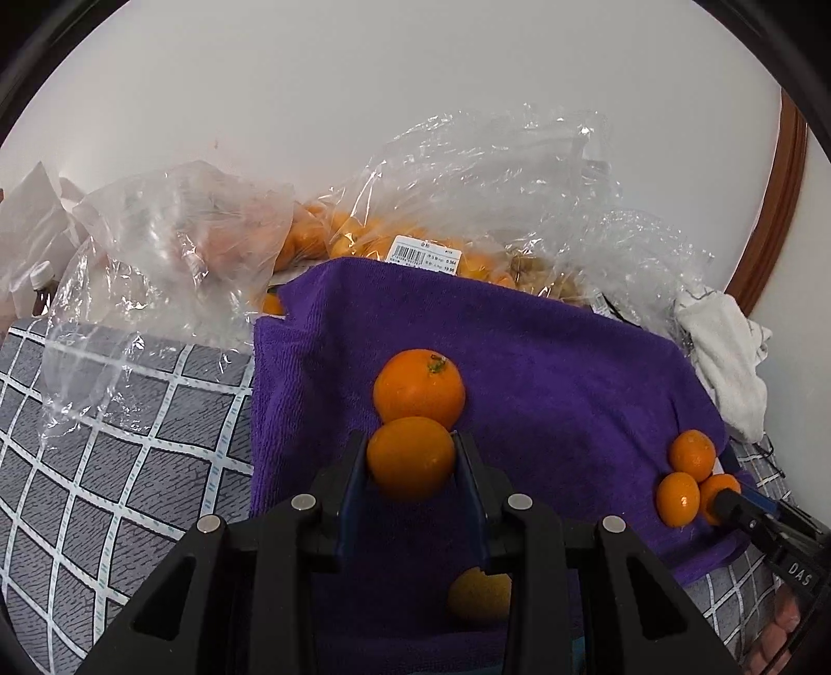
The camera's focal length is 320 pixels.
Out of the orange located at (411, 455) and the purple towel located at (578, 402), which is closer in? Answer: the orange
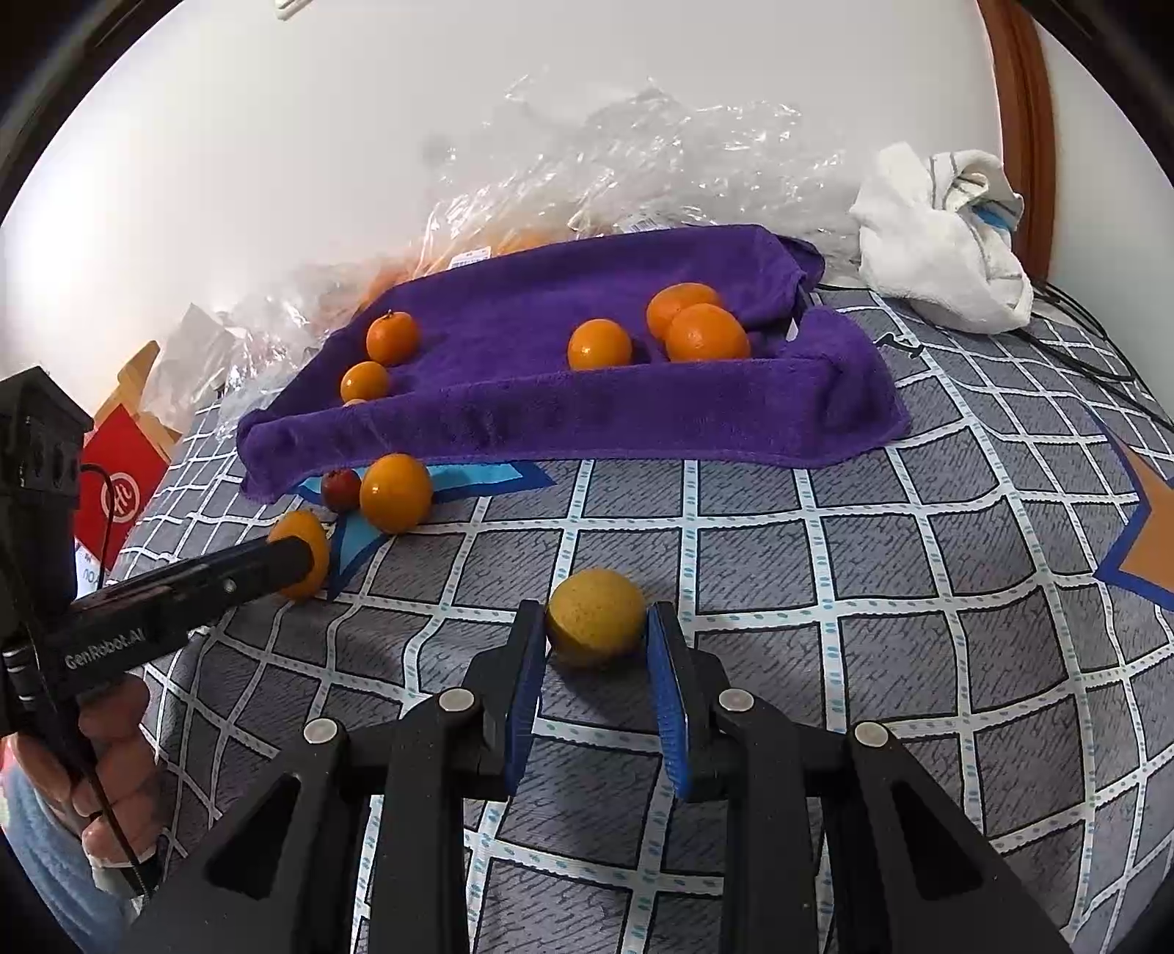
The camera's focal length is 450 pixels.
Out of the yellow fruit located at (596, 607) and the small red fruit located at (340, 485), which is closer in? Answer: the yellow fruit
